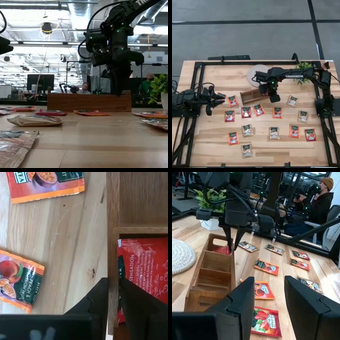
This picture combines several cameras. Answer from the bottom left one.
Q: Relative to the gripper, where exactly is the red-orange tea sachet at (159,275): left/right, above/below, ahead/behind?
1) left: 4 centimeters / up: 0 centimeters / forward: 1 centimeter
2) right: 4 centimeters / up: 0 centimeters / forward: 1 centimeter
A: 2
